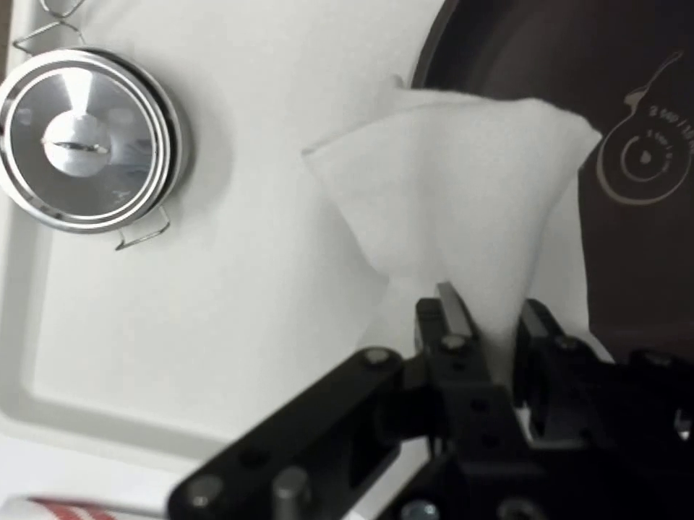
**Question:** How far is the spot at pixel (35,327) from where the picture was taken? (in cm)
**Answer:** 38.3

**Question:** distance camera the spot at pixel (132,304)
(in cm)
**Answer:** 37.4

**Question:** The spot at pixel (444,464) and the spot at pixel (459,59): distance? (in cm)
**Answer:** 25.8

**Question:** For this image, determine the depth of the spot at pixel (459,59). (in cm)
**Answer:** 29.7

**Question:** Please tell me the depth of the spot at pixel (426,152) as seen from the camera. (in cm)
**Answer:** 16.8

